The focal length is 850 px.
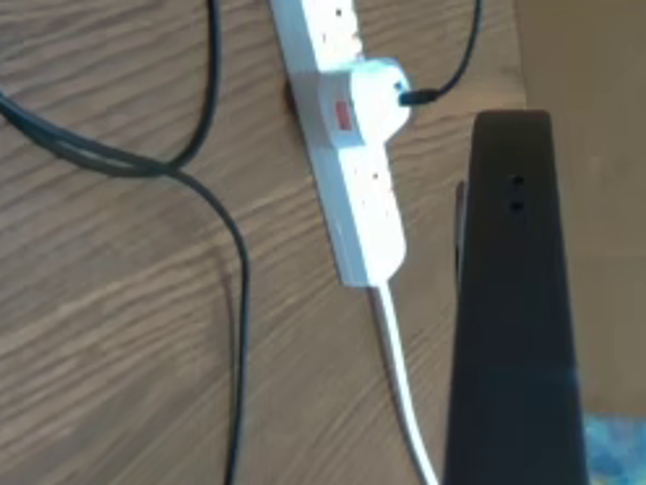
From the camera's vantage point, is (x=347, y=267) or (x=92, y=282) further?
(x=347, y=267)

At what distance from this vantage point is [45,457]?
414 millimetres

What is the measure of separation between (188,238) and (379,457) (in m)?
0.26

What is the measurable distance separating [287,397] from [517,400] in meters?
0.49

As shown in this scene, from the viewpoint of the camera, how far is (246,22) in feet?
1.77

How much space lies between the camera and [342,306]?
61.6 cm

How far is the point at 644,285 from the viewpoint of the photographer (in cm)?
91.3

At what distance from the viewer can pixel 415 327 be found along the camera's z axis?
70.2cm

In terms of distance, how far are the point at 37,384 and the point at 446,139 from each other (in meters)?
0.44

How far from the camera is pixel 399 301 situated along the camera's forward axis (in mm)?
683

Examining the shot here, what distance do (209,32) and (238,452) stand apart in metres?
0.24

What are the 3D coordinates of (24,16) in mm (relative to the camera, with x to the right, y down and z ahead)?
(-124, -96, 418)

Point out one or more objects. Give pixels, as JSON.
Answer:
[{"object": "black cable", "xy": [243, 293]}]

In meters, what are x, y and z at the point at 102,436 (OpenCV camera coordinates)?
(-0.105, 0.096, 0.441)

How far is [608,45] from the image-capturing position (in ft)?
2.80

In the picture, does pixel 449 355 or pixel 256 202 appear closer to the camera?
pixel 256 202

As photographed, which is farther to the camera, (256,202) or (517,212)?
(256,202)

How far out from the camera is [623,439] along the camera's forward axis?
40.29 inches
